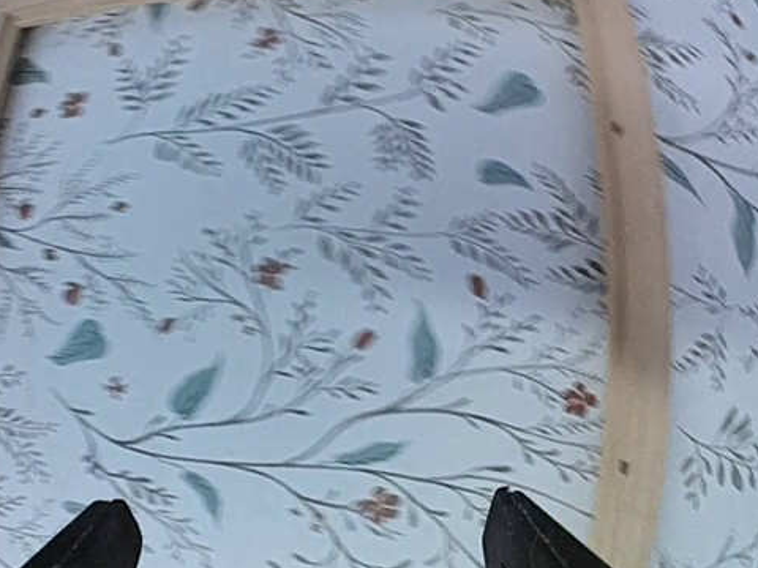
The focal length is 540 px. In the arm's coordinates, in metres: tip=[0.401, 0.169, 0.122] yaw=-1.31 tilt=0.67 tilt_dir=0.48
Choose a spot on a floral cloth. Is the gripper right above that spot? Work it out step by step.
Floral cloth: pixel (288, 311)
Going straight down, the gripper lands at: (355, 444)
Offset right in the image ≈ -0.026 m
Offset up in the image ≈ 0.055 m
Image right, in the arm's axes = (cos(yaw), sin(yaw)) = (cos(-1.31), sin(-1.31)) = (0.258, -0.966)
Image up, in the arm's axes = (-sin(yaw), cos(yaw)) = (0.966, 0.258)
Move = offset right · image right + offset up · image up = -0.026 · (0.258, -0.966) + 0.055 · (0.966, 0.258) = (0.046, 0.039) m
New position = tip + move = (0.401, 0.169) + (0.046, 0.039) = (0.447, 0.208) m
Distance to move = √(0.046² + 0.039²) = 0.060 m
Lined up (within 0.02 m)? 0.060 ≥ 0.02, so no
